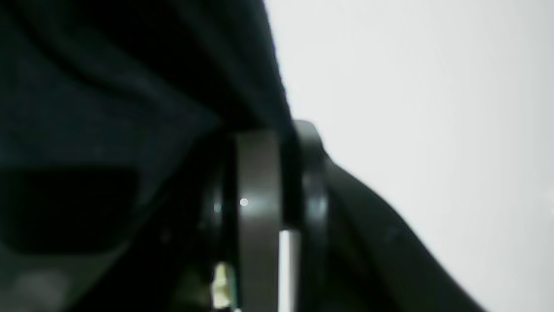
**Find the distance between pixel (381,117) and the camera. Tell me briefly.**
Pixel (381,117) has a depth from the camera of 10.4 inches.

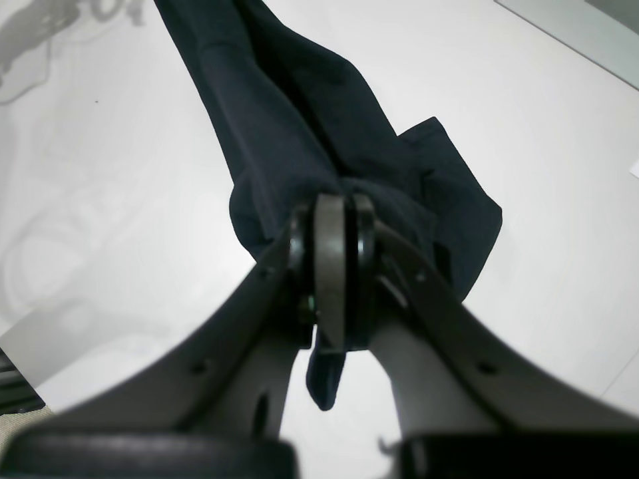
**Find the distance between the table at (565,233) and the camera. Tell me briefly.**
The table at (565,233) has a depth from the camera of 15.2 inches.

